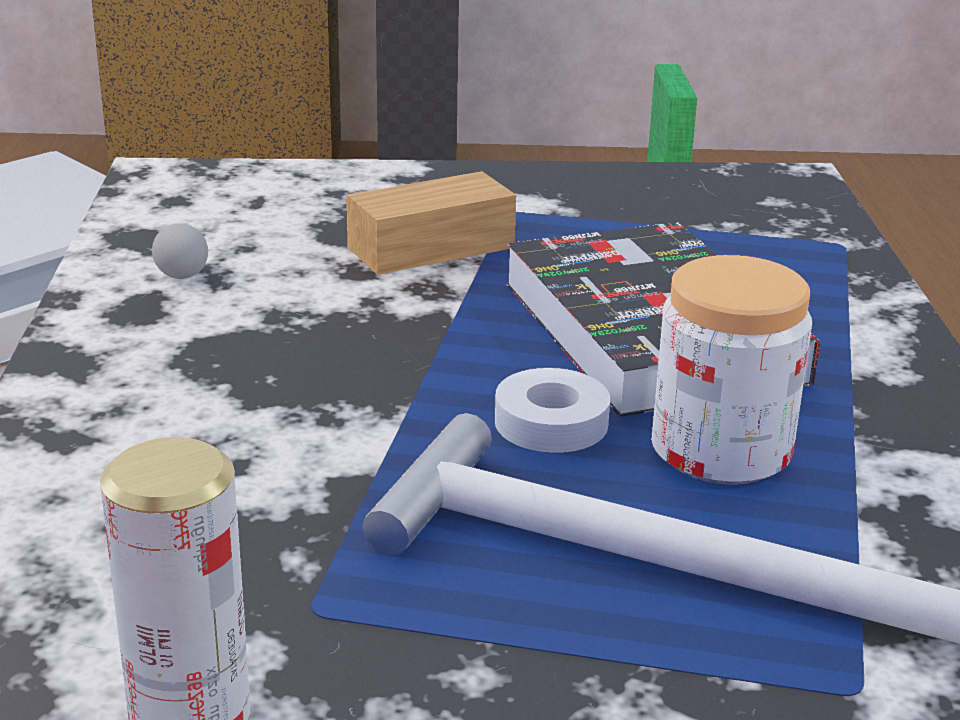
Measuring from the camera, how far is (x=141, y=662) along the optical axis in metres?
0.603

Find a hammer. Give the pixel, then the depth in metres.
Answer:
(645, 537), 0.746 metres

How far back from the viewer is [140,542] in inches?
22.52

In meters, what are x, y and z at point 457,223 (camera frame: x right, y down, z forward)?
(-0.017, -0.101, 1.080)

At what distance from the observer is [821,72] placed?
3480 millimetres

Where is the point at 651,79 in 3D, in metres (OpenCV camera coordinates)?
(0.411, -0.672, 3.491)

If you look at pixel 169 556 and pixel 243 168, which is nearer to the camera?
pixel 169 556

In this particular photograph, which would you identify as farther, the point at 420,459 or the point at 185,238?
the point at 185,238

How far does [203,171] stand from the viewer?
1.245 metres

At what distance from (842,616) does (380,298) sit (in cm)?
43.4

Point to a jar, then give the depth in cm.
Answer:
[731,368], 78.6 cm

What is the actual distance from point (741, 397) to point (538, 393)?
0.472ft

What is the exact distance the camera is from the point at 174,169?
1248 mm

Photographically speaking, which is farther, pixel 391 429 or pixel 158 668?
pixel 391 429

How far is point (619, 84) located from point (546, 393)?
2.709 metres

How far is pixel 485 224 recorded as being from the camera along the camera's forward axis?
1.092 m

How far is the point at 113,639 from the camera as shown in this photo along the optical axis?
0.697m

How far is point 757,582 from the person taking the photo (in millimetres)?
728

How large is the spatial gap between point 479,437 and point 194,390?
199 millimetres
